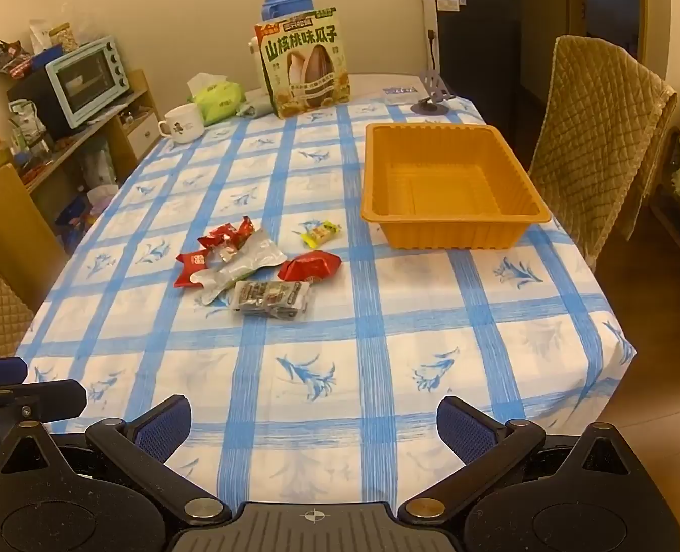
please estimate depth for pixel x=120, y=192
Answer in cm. roughly 71.8 centimeters
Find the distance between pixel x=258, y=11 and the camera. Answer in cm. roughly 122.3 centimeters
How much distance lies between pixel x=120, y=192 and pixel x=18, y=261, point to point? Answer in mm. roughly 646 millimeters
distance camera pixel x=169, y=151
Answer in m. roughly 0.826 meters
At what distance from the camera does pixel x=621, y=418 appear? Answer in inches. roughly 36.3 inches
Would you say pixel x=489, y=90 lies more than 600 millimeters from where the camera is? yep
